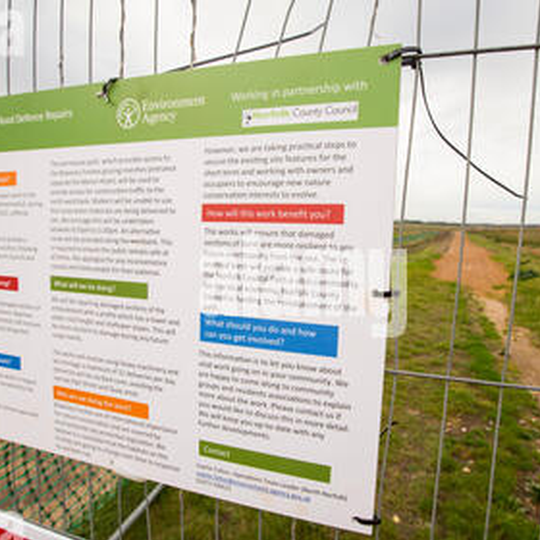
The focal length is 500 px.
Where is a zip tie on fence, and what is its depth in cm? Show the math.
Position in the image: (417, 66)
Endpoints: (396, 49), (517, 197)
Size in the image = √((517 − 396)² + (197 − 49)²) = 191 px
Physical size ≈ 17.1 cm
Depth = focal length × physical size ÷ size in the image = 500 × 17.1 ÷ 191 = 44.8 cm
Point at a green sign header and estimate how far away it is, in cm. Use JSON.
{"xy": [180, 107], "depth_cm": 50.1}
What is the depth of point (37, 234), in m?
0.570
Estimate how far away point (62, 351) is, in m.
0.575
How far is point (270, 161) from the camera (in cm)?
46.9
